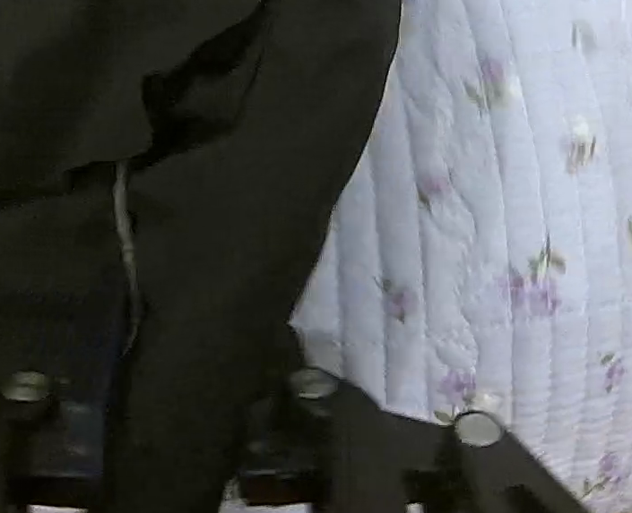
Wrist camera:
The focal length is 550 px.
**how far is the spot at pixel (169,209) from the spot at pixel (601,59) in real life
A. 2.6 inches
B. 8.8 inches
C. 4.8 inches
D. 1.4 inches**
C. 4.8 inches

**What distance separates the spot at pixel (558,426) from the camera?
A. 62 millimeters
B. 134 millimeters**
B. 134 millimeters

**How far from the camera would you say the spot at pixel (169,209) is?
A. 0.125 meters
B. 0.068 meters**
A. 0.125 meters

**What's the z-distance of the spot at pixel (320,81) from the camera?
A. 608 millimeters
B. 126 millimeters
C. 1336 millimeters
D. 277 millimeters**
B. 126 millimeters

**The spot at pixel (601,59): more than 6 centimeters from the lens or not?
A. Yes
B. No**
A. Yes

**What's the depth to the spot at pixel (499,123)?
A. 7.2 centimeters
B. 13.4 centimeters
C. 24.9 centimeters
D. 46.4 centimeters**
B. 13.4 centimeters

